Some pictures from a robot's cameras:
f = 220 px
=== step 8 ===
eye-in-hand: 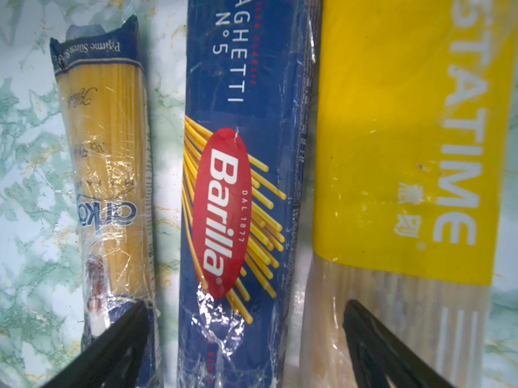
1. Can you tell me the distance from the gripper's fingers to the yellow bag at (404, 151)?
Close to 3.8 inches.
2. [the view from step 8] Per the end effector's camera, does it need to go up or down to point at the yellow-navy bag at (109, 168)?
Direction: up.
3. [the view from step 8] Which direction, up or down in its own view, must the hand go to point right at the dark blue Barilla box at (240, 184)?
Go up to aim at the dark blue Barilla box at (240, 184).
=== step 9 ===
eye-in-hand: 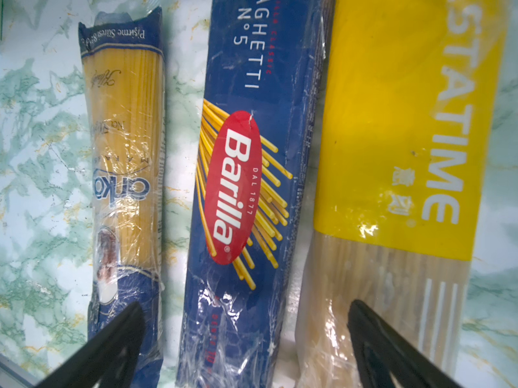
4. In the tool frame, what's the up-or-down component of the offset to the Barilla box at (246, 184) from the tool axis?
Shift 1.3 inches up to line up.
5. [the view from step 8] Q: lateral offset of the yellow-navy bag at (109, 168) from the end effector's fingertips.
About 3.8 inches left, I think.
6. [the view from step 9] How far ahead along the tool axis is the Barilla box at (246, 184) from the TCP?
2.0 inches along the approach axis.
